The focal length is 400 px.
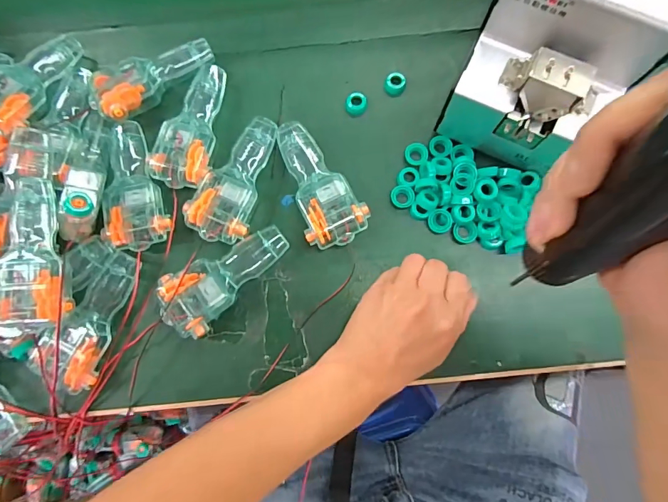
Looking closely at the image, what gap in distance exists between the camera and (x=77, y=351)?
344 mm

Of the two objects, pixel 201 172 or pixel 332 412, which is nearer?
pixel 332 412

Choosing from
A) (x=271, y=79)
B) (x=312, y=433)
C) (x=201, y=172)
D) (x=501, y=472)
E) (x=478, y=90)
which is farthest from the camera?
(x=501, y=472)

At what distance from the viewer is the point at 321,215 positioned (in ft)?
1.205

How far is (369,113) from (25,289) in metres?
0.345

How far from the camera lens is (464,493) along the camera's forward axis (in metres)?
0.467

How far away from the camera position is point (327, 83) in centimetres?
42.3

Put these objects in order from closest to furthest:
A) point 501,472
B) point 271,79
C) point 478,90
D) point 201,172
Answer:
point 478,90 → point 201,172 → point 271,79 → point 501,472

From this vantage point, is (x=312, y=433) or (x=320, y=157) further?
(x=320, y=157)

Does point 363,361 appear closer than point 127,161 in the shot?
Yes

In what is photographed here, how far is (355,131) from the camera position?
415 mm

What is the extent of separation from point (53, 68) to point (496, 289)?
1.570 ft

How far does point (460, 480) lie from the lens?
0.472 m

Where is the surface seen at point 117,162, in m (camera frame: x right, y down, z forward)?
(-0.208, -0.085, 0.389)

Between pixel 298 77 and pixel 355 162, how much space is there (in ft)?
0.365

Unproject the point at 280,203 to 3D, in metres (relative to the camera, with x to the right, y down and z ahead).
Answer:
(-0.053, -0.046, 0.395)

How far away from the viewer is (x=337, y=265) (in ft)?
1.270

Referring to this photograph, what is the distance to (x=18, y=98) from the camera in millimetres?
374

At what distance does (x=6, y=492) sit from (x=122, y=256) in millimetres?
749

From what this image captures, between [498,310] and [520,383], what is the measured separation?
222 millimetres

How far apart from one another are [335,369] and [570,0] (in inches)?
11.96

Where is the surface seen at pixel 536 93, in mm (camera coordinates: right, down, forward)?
(154, -120, 307)

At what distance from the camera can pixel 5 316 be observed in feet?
1.067
